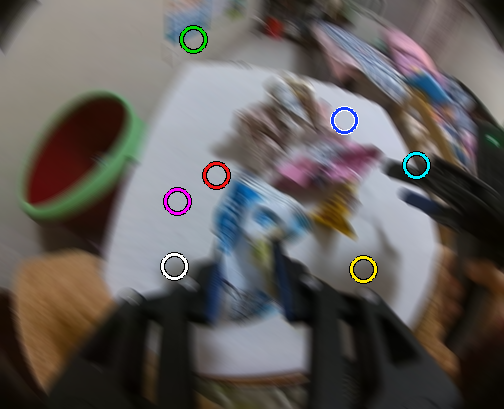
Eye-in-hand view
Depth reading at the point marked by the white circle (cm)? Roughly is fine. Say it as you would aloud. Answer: seventeen centimetres
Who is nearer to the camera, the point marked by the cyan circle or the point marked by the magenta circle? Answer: the point marked by the magenta circle
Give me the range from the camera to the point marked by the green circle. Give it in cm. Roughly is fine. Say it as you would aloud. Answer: seventy-two centimetres
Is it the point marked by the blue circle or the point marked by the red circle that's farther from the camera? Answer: the point marked by the blue circle
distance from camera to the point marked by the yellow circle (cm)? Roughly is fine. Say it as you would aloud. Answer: twenty centimetres
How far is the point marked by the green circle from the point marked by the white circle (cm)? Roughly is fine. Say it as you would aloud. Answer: one hundred six centimetres
